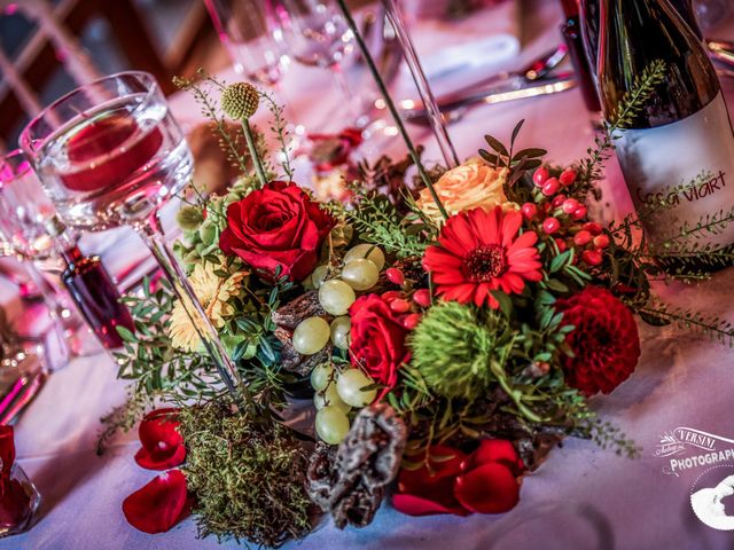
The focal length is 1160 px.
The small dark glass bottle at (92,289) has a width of 3.4 centimeters.
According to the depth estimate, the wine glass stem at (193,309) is 67.4 centimeters from the camera.
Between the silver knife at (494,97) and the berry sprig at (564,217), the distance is 41.5 centimeters.
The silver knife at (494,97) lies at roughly 103.5 centimeters from the camera.
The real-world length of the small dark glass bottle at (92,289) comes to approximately 11.2 centimeters.
